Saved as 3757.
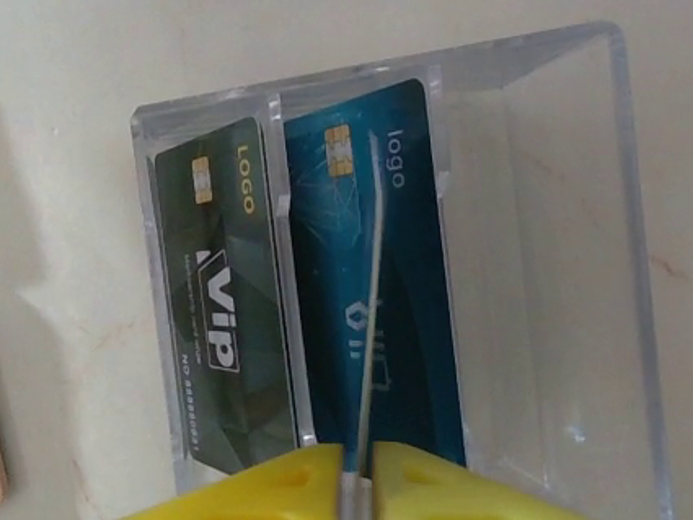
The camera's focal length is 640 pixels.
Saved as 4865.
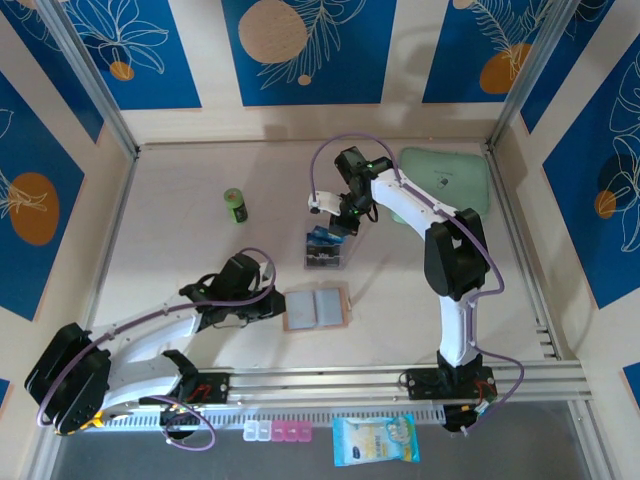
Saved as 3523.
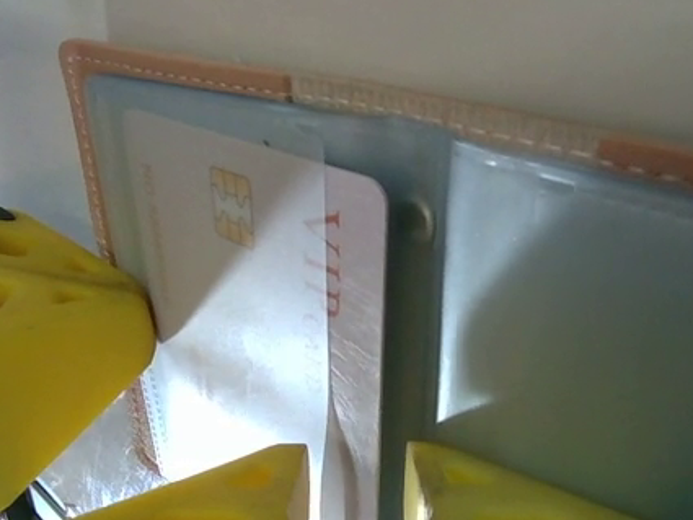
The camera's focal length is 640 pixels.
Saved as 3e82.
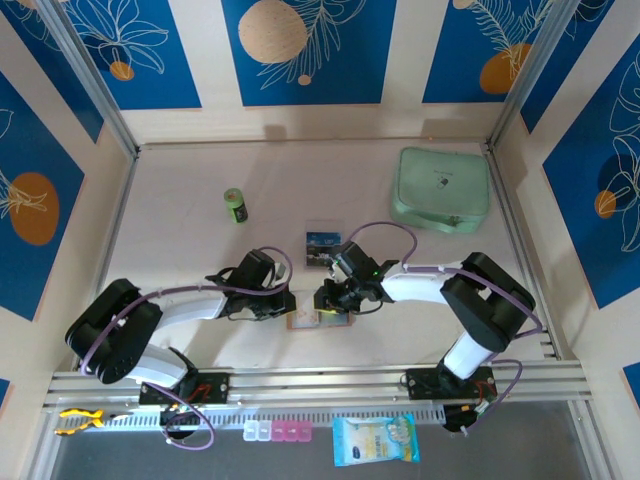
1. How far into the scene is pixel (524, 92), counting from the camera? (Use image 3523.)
67 mm
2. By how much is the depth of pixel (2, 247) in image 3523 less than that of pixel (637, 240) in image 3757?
47 mm
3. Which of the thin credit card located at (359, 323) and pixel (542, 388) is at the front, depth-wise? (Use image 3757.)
The thin credit card located at (359, 323)
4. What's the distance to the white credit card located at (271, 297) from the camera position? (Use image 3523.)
101 mm
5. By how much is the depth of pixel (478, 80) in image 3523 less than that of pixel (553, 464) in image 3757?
109 mm
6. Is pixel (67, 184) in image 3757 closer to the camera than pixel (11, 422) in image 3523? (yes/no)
No
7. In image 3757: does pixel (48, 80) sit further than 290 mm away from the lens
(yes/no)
No
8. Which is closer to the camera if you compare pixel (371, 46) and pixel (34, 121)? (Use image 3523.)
Pixel (371, 46)
